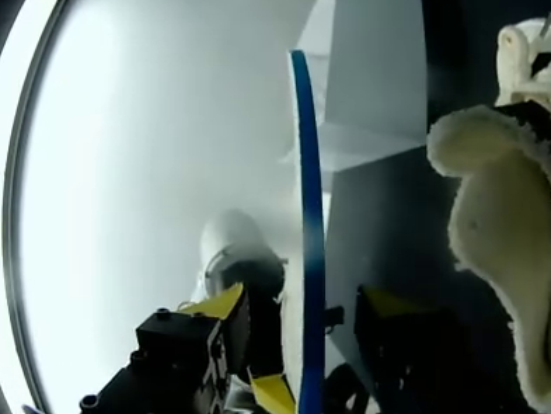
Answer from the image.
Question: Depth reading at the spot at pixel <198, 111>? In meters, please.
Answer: 1.50 m

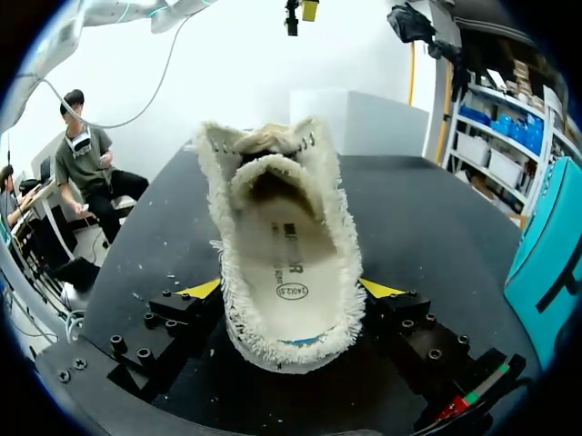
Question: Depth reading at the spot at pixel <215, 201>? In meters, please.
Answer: 0.10 m

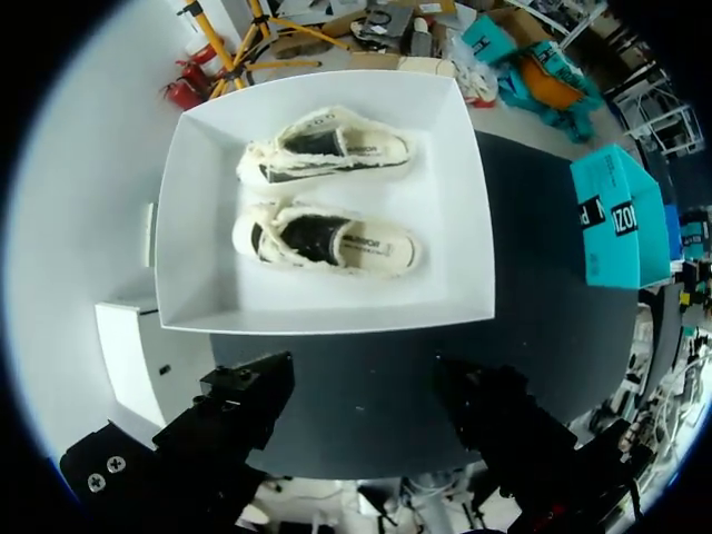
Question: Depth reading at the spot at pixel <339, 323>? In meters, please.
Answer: 0.24 m

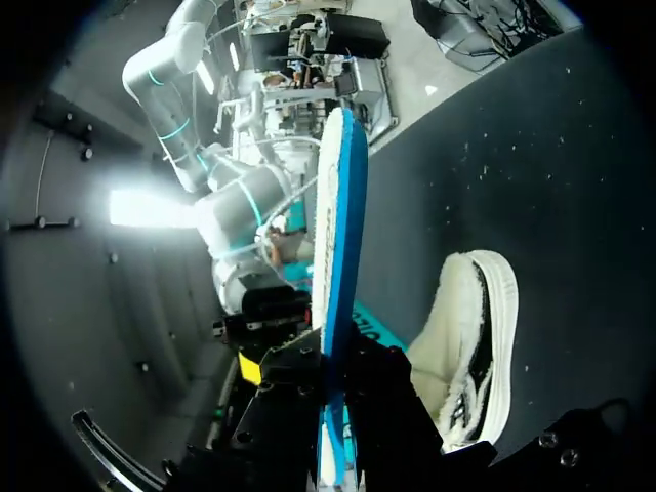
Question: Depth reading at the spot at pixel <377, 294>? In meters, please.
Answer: 0.52 m

